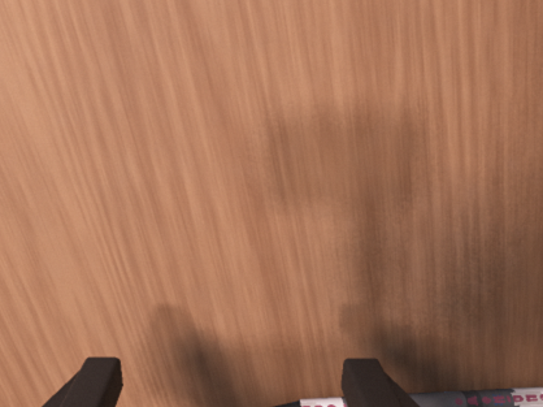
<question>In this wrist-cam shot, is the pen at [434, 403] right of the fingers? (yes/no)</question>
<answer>yes</answer>
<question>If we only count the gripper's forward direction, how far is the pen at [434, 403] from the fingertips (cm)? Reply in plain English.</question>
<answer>For the fingertips to be even with the pen at [434, 403], the arm must advance 4.2 cm.</answer>
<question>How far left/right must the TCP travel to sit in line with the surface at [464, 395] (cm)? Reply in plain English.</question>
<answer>The lateral shift required before the jaws line up with the surface at [464, 395] is 9.6 cm right.</answer>
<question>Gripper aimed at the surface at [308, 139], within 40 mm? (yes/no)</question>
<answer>no</answer>
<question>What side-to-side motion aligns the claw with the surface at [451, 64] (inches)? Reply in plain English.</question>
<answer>To line the gripper up with the surface at [451, 64], it needs to move 2.8 in right.</answer>
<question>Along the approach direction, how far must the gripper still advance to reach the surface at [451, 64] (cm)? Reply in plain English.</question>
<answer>The gripper's remaining advance to be level with the surface at [451, 64] is 4.9 cm.</answer>
